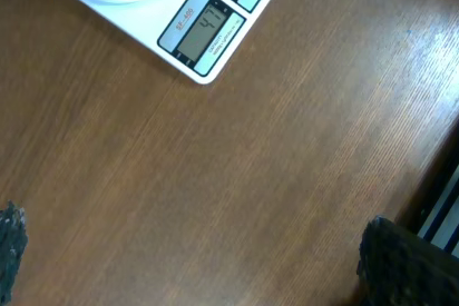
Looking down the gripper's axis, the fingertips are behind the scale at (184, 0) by 269 millimeters.
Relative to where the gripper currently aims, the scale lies 14 millimeters left and 14 millimeters up.
